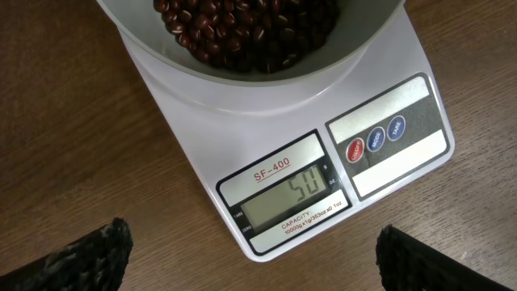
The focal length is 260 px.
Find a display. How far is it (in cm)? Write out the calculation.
Location: (305, 185)
Edges: (247, 217), (321, 176)
Span in pixels = √((321 - 247)² + (217 - 176)²) = 85 px
Actual span ≈ 5.1 cm
Distance = focal length · actual span / span in pixels = 260 · 5.1 / 85 = 15.6 cm
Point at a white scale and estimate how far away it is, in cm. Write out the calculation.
Location: (302, 149)
Edges: (185, 152), (411, 27)
Span in pixels = √((411 - 185)² + (152 - 27)²) = 258 px
Actual span ≈ 15.2 cm
Distance = focal length · actual span / span in pixels = 260 · 15.2 / 258 = 15.3 cm
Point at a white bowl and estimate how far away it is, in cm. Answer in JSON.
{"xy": [367, 14], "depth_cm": 10.5}
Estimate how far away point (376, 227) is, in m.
0.184
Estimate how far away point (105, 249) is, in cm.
8.0
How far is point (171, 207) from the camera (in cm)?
17.4
